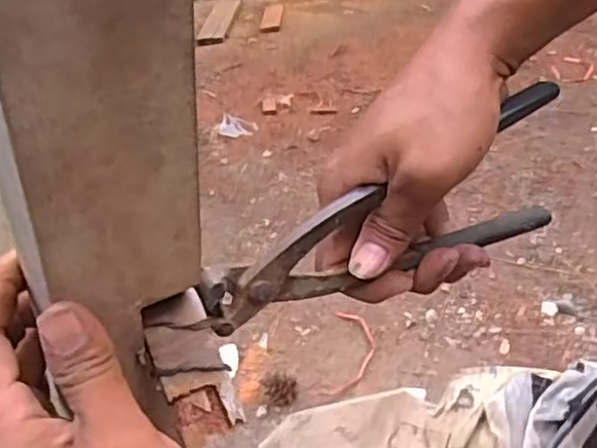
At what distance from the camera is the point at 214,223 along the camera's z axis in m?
1.345

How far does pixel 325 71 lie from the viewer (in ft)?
6.147

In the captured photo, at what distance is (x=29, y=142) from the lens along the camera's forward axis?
0.196 meters

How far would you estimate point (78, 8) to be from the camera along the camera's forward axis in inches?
7.13

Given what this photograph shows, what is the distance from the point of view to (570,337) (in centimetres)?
104.4

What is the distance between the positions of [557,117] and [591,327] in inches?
26.07

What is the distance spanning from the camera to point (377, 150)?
31.8 cm

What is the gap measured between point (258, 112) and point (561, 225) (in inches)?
31.74

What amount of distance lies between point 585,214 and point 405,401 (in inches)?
32.86

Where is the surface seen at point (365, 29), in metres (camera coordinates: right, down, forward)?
(0.201, -0.586, 2.049)

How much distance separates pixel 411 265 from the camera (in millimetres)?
362

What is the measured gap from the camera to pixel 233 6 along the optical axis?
2.294 m

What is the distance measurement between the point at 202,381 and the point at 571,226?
1099 mm

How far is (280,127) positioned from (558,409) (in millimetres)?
1237

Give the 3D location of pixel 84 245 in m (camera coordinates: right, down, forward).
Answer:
(-0.073, 0.007, 0.231)

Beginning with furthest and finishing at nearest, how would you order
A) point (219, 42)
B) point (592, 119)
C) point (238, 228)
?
point (219, 42), point (592, 119), point (238, 228)

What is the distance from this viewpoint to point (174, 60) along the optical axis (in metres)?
0.209

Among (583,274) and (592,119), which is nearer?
(583,274)

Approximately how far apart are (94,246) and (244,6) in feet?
7.184

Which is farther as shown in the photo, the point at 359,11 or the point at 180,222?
the point at 359,11

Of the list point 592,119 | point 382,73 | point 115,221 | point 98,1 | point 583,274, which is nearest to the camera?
point 98,1

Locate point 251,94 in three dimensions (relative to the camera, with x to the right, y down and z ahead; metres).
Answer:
(-0.127, -0.348, 1.816)

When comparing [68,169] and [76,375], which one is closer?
[68,169]
